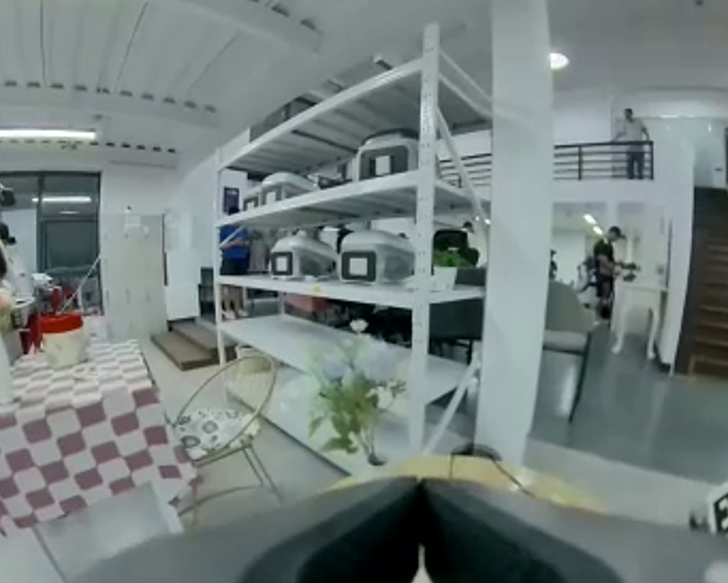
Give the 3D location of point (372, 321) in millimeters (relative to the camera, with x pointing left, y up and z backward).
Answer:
(-62, -225, -2424)

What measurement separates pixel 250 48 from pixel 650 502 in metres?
3.914

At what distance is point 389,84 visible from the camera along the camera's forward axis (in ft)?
3.740

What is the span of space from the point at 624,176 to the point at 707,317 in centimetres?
461.1

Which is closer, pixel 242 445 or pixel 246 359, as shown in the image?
pixel 242 445

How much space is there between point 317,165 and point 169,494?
2182 millimetres

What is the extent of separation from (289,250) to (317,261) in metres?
0.172

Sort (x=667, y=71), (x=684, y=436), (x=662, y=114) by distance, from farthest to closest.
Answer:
(x=662, y=114) → (x=667, y=71) → (x=684, y=436)

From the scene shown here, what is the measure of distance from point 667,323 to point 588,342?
1.695 metres

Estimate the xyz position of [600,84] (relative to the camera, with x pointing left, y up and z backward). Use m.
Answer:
(-4.610, 4.380, -4.922)

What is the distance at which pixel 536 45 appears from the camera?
3.747 feet

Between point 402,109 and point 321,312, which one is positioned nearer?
point 402,109

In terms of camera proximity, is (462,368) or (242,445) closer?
(242,445)

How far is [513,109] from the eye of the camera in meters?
1.231

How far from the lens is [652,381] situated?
1.932 meters

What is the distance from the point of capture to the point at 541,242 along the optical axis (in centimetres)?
126.1

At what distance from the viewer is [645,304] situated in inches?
106.07

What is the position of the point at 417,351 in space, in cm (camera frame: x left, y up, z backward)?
(-18.6, -21.0, -110.5)

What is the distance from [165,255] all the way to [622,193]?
26.536 ft

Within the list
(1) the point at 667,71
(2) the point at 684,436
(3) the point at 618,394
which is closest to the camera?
(2) the point at 684,436

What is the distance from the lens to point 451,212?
5.518 ft

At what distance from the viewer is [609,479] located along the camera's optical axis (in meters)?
1.035

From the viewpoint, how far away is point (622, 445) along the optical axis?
124.6 centimetres
